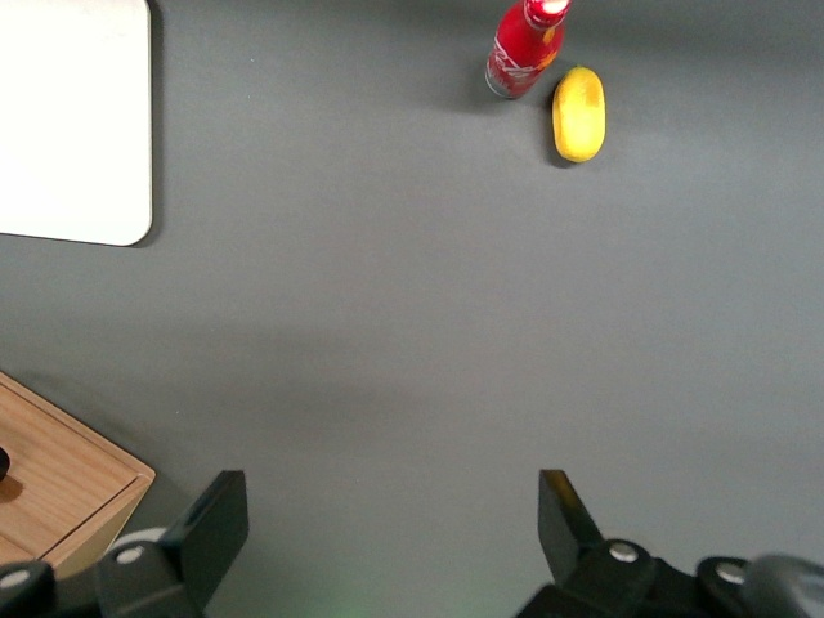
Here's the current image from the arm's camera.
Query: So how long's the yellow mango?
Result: 88 millimetres
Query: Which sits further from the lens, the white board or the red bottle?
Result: The white board
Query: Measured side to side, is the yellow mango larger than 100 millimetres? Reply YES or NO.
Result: NO
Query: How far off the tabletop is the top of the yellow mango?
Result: 45 millimetres
